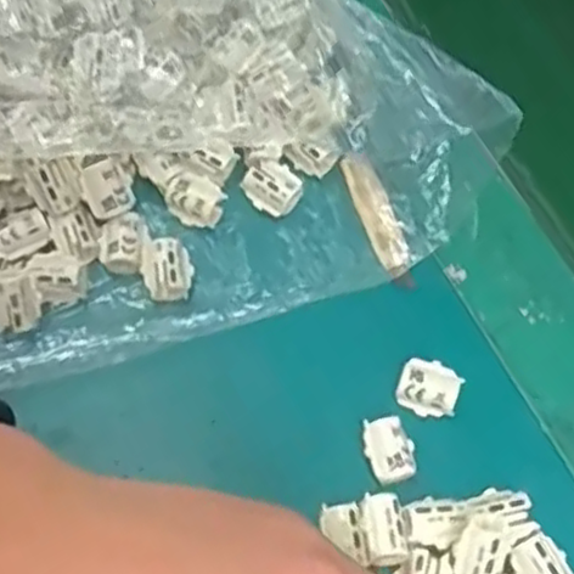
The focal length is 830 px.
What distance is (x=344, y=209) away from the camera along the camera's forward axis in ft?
1.129

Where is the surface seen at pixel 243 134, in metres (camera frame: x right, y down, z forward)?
(-0.018, -0.062, 0.340)

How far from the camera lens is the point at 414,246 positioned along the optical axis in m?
0.323

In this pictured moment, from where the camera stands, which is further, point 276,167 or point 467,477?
point 276,167

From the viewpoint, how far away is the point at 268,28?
0.340 metres

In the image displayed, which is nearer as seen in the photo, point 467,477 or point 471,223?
point 467,477

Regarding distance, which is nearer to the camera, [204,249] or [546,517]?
[546,517]

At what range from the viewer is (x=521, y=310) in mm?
335

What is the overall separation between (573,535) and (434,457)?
0.056 meters

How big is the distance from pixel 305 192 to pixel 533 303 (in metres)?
0.103

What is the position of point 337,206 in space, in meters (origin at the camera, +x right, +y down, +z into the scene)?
(0.021, -0.033, 0.345)

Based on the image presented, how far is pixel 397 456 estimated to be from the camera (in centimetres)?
29.6

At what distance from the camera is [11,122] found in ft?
1.034

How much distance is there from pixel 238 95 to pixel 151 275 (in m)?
0.081

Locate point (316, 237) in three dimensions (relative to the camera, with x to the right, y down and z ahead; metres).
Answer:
(0.012, -0.020, 0.339)

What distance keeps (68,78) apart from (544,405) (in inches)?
8.67

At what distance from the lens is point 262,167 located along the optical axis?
1.121 feet

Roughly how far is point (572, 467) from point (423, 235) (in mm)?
102

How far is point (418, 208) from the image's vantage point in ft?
1.044

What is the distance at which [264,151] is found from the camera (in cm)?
34.0

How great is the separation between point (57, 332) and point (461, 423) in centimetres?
15.8
